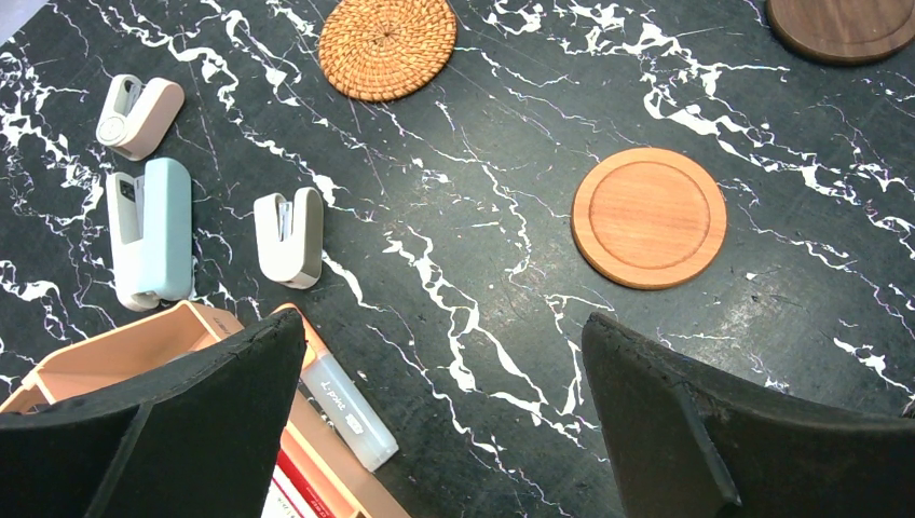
Input: Which has the narrower real-world width, the smooth orange-brown coaster at (x=650, y=216) or the white stapler at (x=287, y=220)?
Output: The white stapler.
Input: In camera-relative terms, what left/right, up/down and forward/back movement carries the white stapler at (x=287, y=220) to the position of the smooth orange-brown coaster at (x=650, y=216)? Roughly is fine.
Output: Right by 9 in, then up by 0 in, then back by 1 in.
